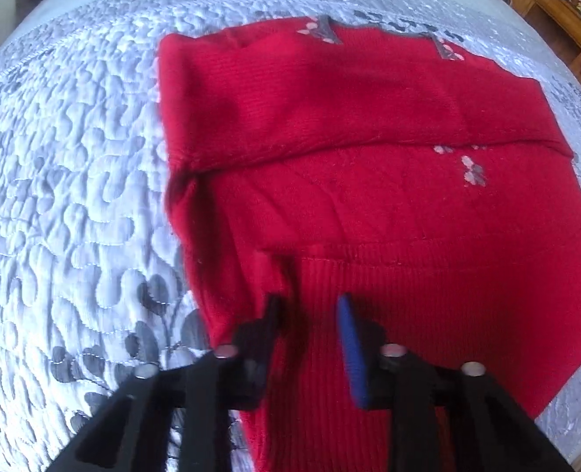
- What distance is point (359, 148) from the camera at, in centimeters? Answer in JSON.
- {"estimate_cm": 16.9}
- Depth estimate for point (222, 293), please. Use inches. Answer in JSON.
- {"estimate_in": 5.0}
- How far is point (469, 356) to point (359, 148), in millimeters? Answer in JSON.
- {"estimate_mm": 151}
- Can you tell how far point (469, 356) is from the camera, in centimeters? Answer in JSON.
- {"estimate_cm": 12.2}
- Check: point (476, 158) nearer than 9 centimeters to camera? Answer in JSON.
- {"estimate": false}
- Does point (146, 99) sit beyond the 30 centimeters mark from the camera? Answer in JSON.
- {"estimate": false}
